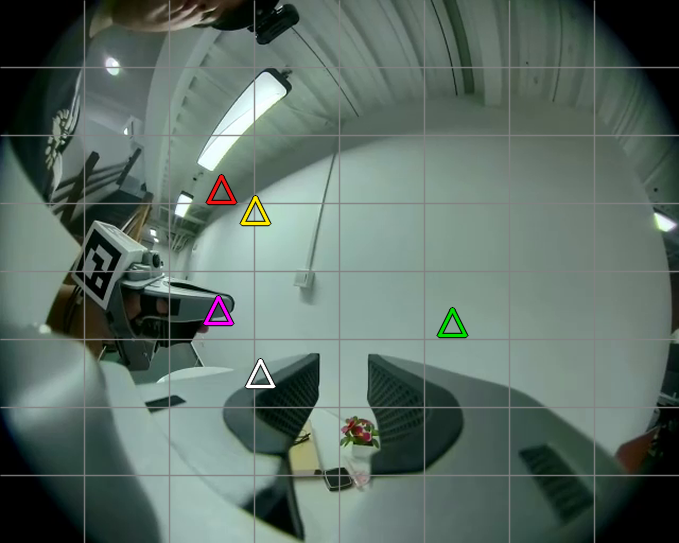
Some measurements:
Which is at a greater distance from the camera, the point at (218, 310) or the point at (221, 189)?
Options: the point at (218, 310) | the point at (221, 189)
the point at (221, 189)
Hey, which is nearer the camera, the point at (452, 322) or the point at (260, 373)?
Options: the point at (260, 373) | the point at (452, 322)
the point at (260, 373)
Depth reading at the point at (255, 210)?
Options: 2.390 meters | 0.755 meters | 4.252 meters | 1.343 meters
1.343 meters
